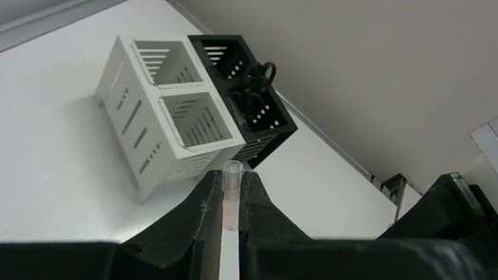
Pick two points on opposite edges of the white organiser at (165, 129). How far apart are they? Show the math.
True size: about 14.9 cm
Edge pixels: (113, 126), (211, 83)
Size in pixels = sqrt((211 - 113)^2 + (126 - 83)^2) = 107 px
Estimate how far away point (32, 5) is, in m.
0.595
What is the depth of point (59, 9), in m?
0.627
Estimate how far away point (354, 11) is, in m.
0.693
